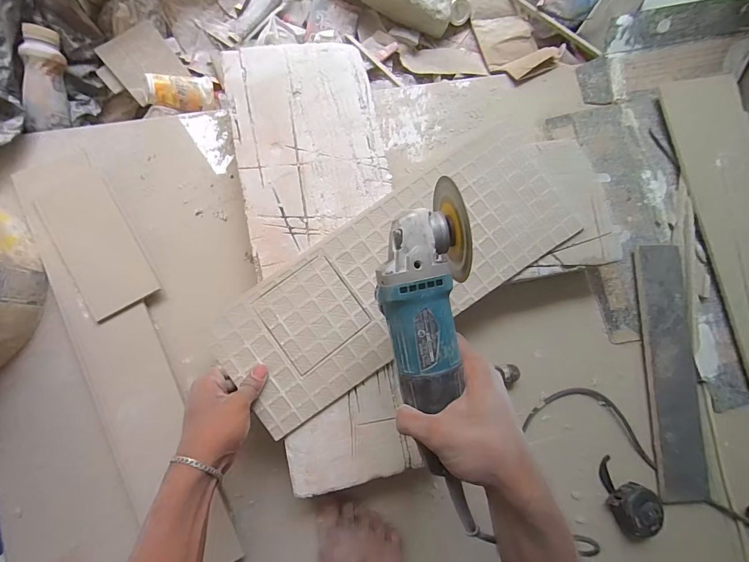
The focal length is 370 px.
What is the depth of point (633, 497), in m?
0.529
